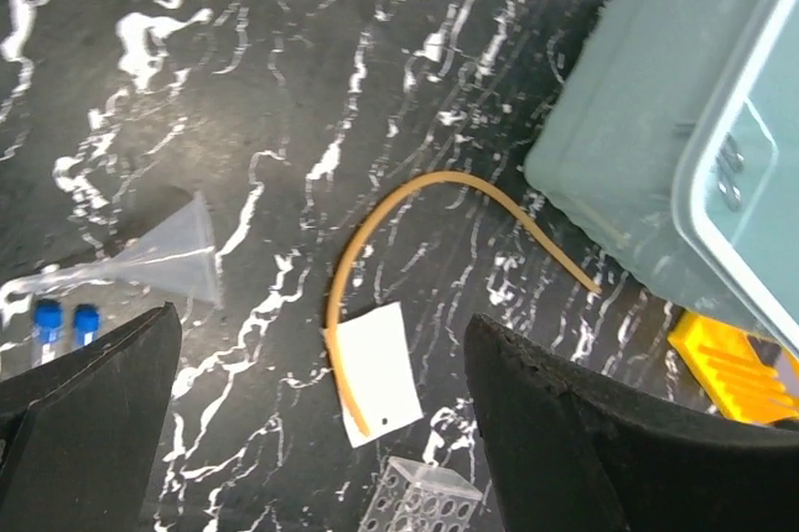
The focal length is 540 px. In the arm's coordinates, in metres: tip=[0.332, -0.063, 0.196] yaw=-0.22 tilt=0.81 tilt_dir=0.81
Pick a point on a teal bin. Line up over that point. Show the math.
Teal bin: pixel (695, 158)
Spot straight below the gripper: (172, 231)
Gap right in the image: about 0.239 m
Gap up in the image: about 0.041 m
Image right, in the arm's axes = (cos(yaw), sin(yaw)) = (cos(-0.22), sin(-0.22)) = (0.976, -0.218)
Image up, in the arm's axes = (-sin(yaw), cos(yaw)) = (0.218, 0.976)
Move = gap right * image right + gap up * image up = 0.239 * (0.976, -0.218) + 0.041 * (0.218, 0.976) = (0.242, -0.012) m
Goal = tip + move = (0.332, -0.063) + (0.242, -0.012) = (0.574, -0.075) m
Distance to move = sqrt(0.242^2 + (-0.012)^2) = 0.242 m
Lined up to begin with (within 0.02 m)? 0.242 >= 0.02, so no
